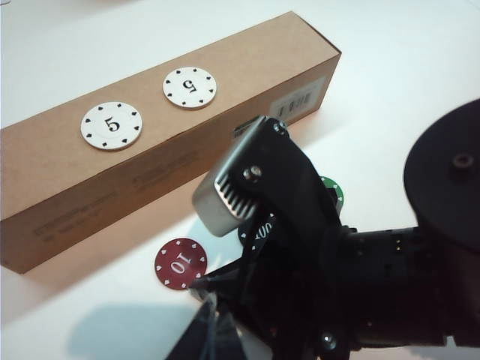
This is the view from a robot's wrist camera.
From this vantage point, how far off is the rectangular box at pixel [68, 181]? approx. 8.2 inches
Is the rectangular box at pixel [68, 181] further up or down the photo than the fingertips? up
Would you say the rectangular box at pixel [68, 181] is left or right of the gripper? left
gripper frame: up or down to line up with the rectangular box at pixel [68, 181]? down
